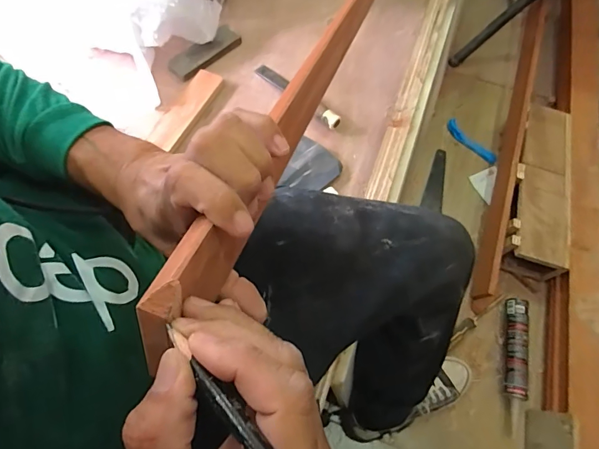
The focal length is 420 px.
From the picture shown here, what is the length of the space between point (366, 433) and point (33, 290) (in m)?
0.72

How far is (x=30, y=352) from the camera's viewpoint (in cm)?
24.6

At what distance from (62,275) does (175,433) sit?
0.18m

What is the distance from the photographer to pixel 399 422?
0.78 m

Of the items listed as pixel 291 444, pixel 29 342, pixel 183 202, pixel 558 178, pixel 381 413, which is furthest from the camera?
pixel 558 178

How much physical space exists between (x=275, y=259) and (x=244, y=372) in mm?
316

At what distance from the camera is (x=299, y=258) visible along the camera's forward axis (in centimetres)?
48.0

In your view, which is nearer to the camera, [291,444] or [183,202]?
[291,444]

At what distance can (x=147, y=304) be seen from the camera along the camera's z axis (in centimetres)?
18.5

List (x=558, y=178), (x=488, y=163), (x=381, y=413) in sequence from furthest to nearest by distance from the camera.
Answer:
1. (x=488, y=163)
2. (x=558, y=178)
3. (x=381, y=413)

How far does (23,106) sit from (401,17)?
763 mm

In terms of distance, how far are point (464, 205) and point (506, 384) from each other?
16.72 inches

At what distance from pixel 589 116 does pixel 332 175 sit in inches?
30.93

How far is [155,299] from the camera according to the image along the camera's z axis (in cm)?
18.5

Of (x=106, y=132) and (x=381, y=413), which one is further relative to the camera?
(x=381, y=413)

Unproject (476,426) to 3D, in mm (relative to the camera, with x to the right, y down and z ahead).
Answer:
(359, 410, 856)

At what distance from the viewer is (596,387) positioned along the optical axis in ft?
2.76

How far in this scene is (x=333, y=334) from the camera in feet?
1.59

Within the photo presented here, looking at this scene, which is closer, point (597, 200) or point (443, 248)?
point (443, 248)

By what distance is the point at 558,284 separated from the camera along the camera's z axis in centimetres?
92.6

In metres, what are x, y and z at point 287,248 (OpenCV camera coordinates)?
(-0.014, 0.028, 0.478)

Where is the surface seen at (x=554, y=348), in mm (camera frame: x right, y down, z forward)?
(537, 262, 891)

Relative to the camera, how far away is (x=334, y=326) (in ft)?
1.58
